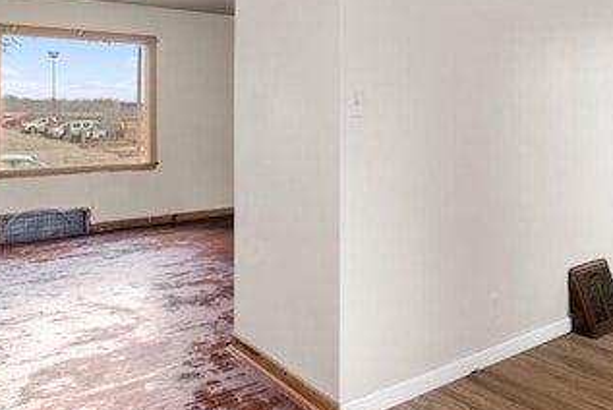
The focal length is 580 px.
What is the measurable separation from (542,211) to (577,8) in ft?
4.11

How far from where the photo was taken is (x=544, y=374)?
3126 mm

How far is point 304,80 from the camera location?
2.60m

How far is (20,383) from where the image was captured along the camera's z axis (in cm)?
295

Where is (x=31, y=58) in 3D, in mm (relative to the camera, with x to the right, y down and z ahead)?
(-2911, -1552, 5939)

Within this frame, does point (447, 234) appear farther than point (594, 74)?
No

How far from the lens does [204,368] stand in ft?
10.3

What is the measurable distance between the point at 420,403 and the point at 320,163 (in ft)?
3.95

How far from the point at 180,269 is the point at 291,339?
239 centimetres

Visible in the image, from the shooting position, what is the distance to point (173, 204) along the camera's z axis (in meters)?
7.12

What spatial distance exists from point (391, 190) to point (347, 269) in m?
0.42

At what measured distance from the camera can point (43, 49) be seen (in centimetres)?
599

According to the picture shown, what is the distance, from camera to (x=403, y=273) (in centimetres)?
277

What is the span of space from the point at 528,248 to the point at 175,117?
4827 mm

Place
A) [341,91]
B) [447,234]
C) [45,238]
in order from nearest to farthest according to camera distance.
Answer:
[341,91]
[447,234]
[45,238]

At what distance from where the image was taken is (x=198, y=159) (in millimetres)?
7271

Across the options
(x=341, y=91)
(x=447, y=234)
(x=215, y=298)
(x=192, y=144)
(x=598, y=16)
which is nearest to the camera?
(x=341, y=91)

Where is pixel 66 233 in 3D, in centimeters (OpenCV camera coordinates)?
(-258, 28, 624)

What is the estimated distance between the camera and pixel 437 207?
287 cm

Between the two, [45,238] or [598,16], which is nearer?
[598,16]

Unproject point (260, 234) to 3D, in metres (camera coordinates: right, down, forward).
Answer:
(-0.24, 0.14, 3.05)

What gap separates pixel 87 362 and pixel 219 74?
479cm

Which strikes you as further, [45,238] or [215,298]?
[45,238]
